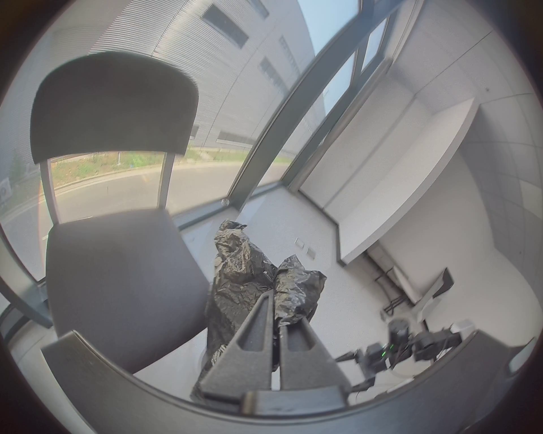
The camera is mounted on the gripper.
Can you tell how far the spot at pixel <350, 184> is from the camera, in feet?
8.0

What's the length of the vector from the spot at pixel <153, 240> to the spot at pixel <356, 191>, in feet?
9.4

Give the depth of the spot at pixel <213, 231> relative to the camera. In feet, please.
3.6

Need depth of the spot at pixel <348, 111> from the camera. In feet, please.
5.8

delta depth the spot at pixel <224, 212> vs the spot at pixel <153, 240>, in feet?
3.3

